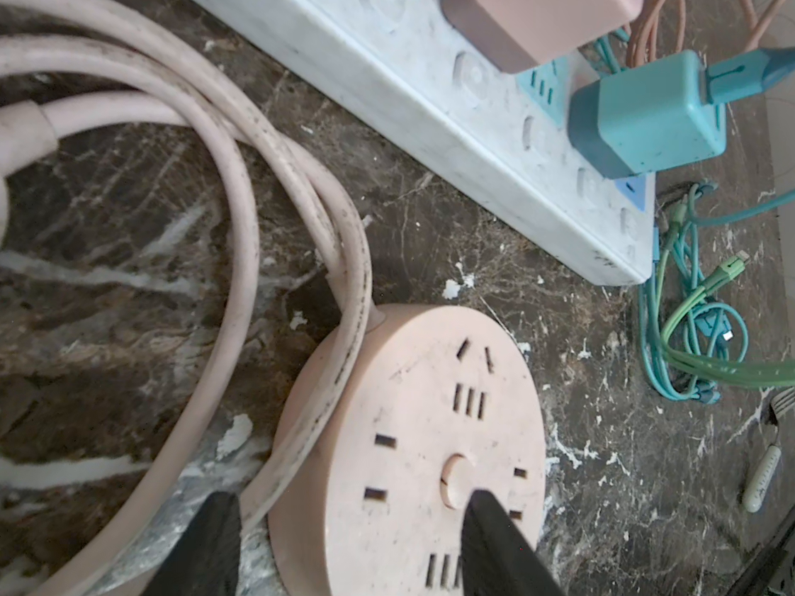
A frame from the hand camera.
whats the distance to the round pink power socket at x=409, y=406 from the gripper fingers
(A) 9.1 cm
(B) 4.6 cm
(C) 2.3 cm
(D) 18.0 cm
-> (B)
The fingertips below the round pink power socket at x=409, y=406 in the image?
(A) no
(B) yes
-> (B)
